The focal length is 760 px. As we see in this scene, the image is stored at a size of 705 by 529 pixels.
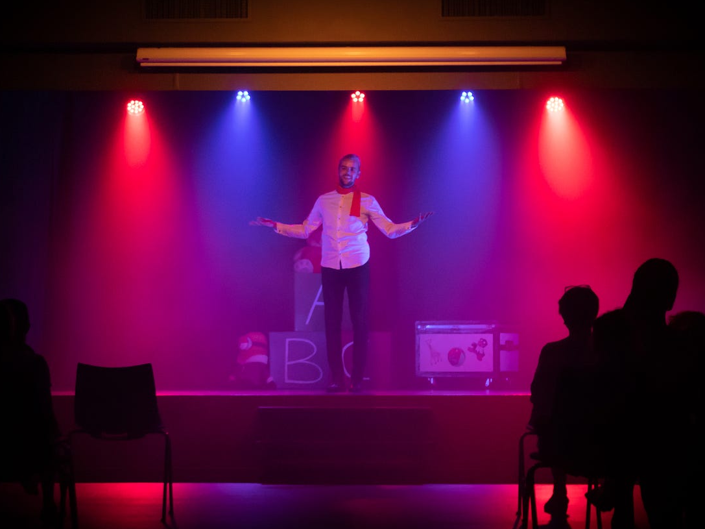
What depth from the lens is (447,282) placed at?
7840 millimetres

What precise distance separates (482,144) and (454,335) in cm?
216

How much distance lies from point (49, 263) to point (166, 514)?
3.48m

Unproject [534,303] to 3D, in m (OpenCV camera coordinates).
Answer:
(1.86, 0.40, 7.78)

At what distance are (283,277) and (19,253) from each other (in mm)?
2590

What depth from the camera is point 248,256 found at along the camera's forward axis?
7.83 m

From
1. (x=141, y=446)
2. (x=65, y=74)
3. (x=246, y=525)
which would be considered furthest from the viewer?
(x=65, y=74)

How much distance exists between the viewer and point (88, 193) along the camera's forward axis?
7587mm

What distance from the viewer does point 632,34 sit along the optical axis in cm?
701

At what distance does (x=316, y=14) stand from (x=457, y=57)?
4.50ft

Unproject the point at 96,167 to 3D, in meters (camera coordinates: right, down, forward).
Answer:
(-2.59, -0.98, 7.60)

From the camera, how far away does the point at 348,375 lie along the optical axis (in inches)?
268

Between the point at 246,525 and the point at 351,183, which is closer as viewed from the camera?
the point at 246,525

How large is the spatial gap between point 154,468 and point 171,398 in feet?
1.85

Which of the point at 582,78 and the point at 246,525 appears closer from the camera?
the point at 246,525

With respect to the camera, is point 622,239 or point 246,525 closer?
point 246,525

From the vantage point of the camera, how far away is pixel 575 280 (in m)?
7.78

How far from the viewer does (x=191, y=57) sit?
697cm

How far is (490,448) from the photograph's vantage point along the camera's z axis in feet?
20.0

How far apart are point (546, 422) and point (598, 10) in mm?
4611

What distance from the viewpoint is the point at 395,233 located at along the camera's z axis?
22.8 ft

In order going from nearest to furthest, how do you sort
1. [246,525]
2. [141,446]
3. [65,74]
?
[246,525] → [141,446] → [65,74]

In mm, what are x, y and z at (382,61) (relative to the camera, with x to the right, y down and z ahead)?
(276, -1878, 6992)
